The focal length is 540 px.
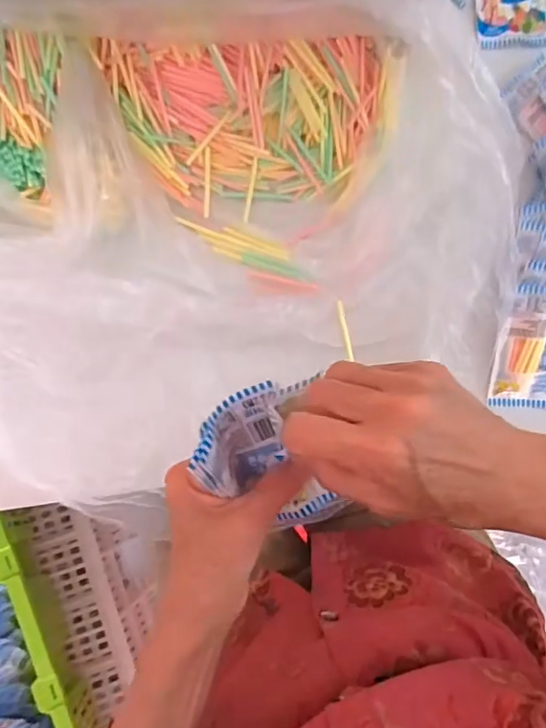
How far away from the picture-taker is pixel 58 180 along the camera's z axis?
0.416m

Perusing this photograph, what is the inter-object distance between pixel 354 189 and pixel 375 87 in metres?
0.089

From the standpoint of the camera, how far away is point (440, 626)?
36.5 cm

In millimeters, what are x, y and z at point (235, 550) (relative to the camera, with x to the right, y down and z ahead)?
(-20, 103, 289)

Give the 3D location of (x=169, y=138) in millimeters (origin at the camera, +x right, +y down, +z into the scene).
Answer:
(-86, -189, 483)

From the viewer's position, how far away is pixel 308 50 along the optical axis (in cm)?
48.5

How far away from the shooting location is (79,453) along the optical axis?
44.1cm

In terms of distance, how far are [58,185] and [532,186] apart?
0.411 metres

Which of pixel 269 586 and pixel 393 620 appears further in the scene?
pixel 269 586

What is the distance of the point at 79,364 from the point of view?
1.407ft

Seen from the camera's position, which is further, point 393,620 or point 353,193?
point 353,193

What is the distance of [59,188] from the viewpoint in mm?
417

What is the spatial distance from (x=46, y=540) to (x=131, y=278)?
505mm

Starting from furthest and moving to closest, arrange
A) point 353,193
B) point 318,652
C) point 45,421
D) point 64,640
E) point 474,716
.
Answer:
point 64,640, point 353,193, point 45,421, point 318,652, point 474,716

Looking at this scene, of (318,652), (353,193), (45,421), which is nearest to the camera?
(318,652)

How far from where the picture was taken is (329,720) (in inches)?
10.90

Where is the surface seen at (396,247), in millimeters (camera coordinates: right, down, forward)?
(109, -101, 481)

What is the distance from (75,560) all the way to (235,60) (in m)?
0.656

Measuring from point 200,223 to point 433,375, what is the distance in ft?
0.971

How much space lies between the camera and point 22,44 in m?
0.450

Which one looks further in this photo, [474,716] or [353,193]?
[353,193]

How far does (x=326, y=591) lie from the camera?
0.434m

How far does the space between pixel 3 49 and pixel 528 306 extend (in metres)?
0.459
